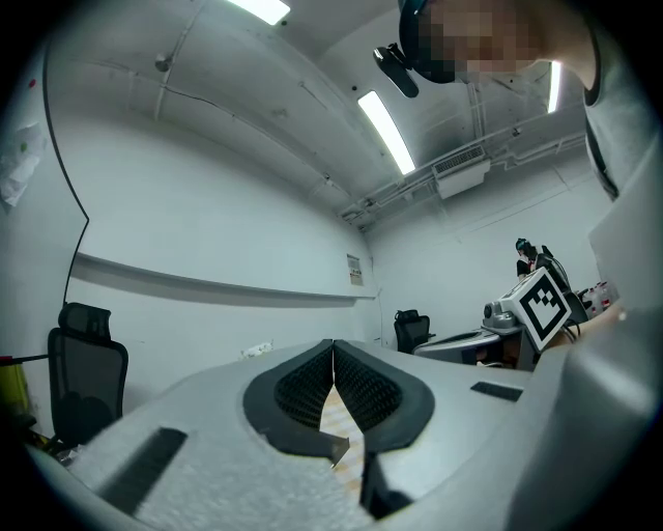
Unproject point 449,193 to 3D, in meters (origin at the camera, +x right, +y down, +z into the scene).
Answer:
(2.083, -1.246, 2.236)

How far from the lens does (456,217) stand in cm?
232.8

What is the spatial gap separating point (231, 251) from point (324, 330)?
143.8 centimetres

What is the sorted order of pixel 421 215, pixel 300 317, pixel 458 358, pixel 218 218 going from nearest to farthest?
pixel 458 358
pixel 218 218
pixel 300 317
pixel 421 215

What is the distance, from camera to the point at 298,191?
224.2cm

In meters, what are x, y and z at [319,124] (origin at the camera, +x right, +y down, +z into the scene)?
(-0.144, -1.750, 1.581)

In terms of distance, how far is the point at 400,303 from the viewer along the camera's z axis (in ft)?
8.950

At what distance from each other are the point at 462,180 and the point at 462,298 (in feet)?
6.339

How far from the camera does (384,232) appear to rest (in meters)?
3.202

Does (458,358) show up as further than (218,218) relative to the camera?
No

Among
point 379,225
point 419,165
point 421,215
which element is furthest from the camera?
point 379,225

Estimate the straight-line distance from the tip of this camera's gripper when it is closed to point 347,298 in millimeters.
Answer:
2474

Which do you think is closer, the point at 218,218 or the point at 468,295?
the point at 218,218

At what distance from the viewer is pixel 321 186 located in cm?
211.2

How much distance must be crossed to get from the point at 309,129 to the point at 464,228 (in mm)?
2903

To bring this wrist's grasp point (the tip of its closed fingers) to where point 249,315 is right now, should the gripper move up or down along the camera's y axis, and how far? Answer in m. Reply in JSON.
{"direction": "down", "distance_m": 0.428}

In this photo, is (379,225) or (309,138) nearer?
(309,138)

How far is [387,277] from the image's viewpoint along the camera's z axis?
2.990 metres

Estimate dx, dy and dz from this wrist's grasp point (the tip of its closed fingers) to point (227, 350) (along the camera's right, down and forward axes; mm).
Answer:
(-867, 662, 950)

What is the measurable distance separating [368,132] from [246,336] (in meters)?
2.652

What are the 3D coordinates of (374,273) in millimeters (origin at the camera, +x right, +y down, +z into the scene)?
(908, 197, 3192)

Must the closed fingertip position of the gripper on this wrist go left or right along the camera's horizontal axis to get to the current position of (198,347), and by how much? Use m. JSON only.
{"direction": "left", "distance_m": 1.027}

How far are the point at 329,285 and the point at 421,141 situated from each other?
2569mm

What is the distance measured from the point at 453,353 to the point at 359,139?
2.486m

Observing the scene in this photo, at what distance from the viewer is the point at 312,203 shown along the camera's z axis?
239.8 centimetres

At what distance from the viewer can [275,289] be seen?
1.465 m

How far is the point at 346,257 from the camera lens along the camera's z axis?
2.639 meters
